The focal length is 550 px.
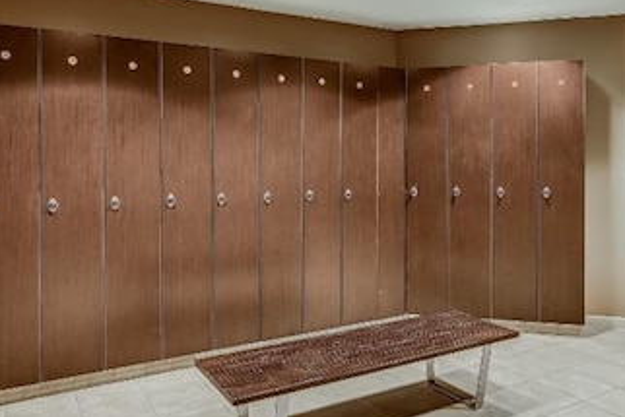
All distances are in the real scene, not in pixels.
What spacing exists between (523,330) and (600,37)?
8.85 feet

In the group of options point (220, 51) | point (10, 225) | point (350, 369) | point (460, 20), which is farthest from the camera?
point (460, 20)

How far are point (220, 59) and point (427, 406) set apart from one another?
2840 mm

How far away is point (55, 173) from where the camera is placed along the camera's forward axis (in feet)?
11.9

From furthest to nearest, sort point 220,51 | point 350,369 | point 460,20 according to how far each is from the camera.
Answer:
point 460,20, point 220,51, point 350,369

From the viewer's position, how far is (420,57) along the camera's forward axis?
206 inches

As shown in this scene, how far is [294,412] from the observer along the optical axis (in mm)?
3413

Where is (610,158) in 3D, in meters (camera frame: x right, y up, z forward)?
(2.69, 0.46, 4.85)

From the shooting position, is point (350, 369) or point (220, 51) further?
point (220, 51)

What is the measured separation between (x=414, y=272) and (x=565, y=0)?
268 cm

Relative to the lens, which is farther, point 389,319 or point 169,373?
point 389,319

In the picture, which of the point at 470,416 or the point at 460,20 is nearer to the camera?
the point at 470,416

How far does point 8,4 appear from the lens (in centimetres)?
360

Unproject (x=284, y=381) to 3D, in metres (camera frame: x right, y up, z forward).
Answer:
(-0.13, -0.81, 2.64)

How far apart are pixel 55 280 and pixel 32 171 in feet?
2.37

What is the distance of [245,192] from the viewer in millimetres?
4355

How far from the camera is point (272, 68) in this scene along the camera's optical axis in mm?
4400

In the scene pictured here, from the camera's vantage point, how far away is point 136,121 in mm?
3859

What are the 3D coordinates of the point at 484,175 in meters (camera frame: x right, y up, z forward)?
(1.54, 0.30, 4.86)

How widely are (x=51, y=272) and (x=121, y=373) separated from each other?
86cm

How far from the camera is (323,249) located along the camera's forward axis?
15.7 ft

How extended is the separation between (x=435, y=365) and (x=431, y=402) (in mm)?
584

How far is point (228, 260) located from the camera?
4.30m
